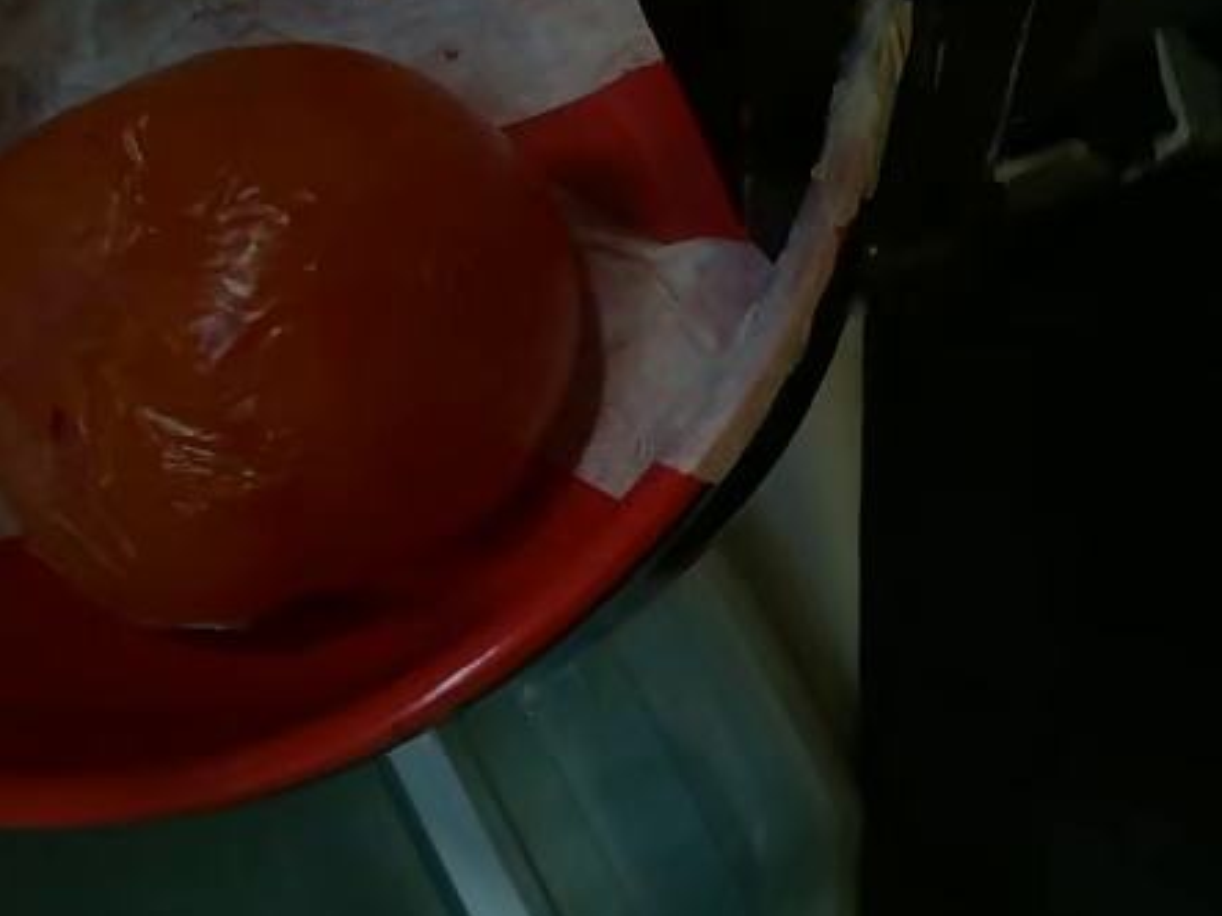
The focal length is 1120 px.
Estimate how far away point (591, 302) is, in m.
0.122
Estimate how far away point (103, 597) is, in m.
0.097
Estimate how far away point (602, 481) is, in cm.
11.3
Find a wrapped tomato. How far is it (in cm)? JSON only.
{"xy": [246, 329], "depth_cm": 8.9}
